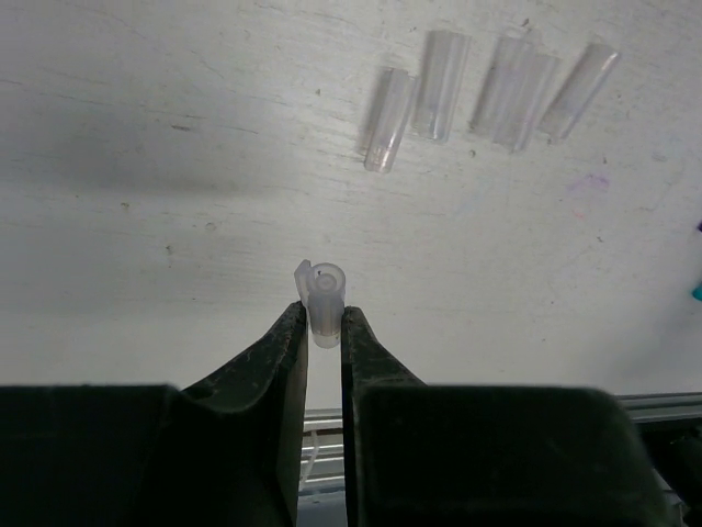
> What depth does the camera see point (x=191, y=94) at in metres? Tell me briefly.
Point (x=191, y=94) has a depth from the camera of 0.155 m.
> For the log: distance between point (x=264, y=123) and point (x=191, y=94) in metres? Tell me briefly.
The direct distance between point (x=264, y=123) and point (x=191, y=94) works out to 0.028 m.
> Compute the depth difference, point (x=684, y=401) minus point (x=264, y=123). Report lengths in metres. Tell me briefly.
Point (x=684, y=401) sits deeper in the scene than point (x=264, y=123), by 0.288 m.
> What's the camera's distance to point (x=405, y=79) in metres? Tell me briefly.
The depth of point (x=405, y=79) is 0.172 m.
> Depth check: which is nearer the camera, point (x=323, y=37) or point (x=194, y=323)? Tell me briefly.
Between point (x=323, y=37) and point (x=194, y=323), the one more in the foreground is point (x=323, y=37).
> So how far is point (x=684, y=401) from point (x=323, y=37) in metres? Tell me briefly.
distance from point (x=684, y=401) to point (x=323, y=37) is roughly 0.530 m
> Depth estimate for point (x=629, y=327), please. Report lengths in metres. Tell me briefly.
The depth of point (x=629, y=327) is 0.334 m.
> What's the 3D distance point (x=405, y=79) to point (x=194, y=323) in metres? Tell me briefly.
Point (x=405, y=79) and point (x=194, y=323) are 0.151 m apart.
